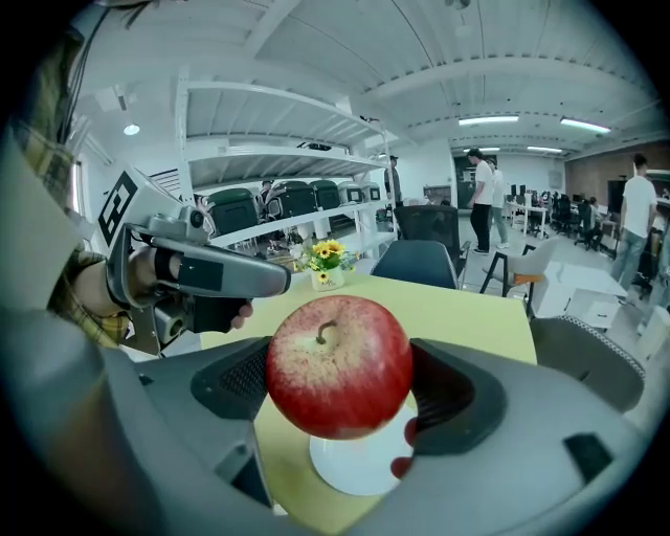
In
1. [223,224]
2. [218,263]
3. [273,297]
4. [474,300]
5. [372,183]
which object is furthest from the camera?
[372,183]

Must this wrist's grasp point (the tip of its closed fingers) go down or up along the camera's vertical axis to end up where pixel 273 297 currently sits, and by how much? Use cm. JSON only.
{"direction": "down", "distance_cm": 8.4}

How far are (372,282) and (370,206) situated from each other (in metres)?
1.126

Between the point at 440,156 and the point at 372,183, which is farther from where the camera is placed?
the point at 440,156

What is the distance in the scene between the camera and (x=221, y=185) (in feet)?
3.308

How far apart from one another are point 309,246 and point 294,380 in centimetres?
47.9

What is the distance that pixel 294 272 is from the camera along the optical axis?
1.064 meters

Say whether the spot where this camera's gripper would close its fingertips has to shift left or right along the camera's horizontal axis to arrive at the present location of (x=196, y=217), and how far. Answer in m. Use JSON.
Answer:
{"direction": "left", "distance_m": 0.145}

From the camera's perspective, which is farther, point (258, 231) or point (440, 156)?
point (440, 156)

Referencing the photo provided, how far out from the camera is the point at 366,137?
5.466ft

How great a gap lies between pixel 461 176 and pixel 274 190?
21.292 ft

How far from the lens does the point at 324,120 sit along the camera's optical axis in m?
1.155

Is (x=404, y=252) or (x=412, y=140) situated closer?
(x=404, y=252)

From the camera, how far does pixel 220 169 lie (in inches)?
29.19

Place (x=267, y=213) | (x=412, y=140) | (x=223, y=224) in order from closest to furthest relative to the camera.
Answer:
(x=223, y=224) → (x=267, y=213) → (x=412, y=140)

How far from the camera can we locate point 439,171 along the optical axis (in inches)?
163.30

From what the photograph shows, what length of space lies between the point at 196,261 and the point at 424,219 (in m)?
1.195

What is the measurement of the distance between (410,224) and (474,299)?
87.3 cm

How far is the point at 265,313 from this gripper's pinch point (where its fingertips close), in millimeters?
474

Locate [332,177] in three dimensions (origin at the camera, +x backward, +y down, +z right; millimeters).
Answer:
(-1870, -1096, -94)

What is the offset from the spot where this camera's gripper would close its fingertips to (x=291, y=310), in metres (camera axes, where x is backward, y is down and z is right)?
(-0.385, 0.102, -0.150)

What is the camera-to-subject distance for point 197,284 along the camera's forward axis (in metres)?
0.087

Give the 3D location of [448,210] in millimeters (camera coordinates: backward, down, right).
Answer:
(-845, -326, 679)

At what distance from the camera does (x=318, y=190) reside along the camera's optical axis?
1.162 m

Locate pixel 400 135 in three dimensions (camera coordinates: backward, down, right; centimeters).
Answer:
(-320.5, -323.3, 153.5)

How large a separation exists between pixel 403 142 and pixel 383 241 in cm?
486.8

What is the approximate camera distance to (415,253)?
0.757 metres
